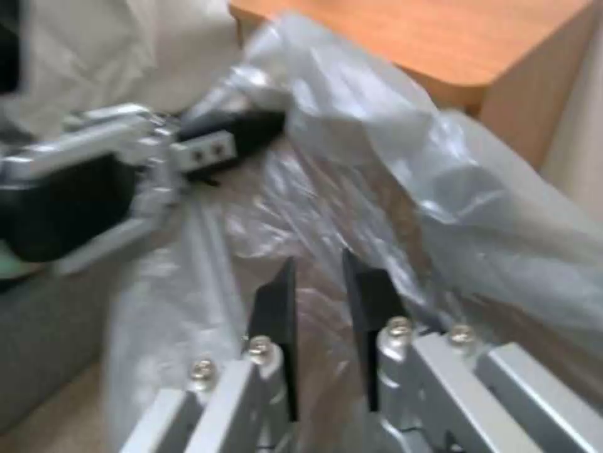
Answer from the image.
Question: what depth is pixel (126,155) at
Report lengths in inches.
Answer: The depth is 5.1 inches.

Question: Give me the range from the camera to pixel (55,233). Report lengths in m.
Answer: 0.120 metres.

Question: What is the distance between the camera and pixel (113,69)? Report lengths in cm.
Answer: 41.2 centimetres.

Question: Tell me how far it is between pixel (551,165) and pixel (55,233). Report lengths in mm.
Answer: roughly 633 millimetres

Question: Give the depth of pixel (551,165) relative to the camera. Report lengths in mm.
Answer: Pixel (551,165) sits about 490 millimetres away.

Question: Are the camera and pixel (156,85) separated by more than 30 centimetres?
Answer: Yep

